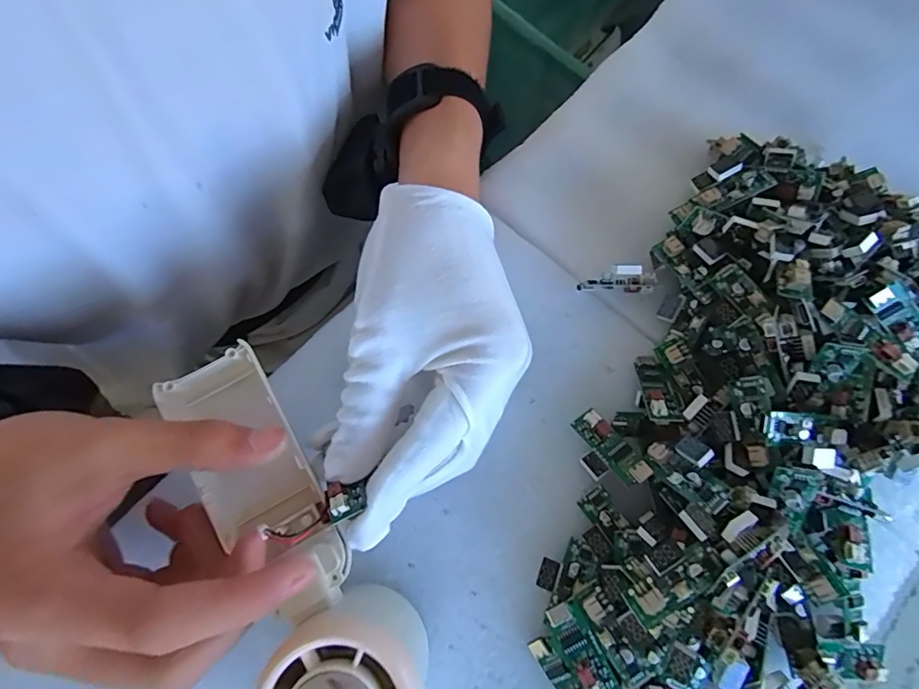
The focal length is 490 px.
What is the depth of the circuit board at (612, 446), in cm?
22.3
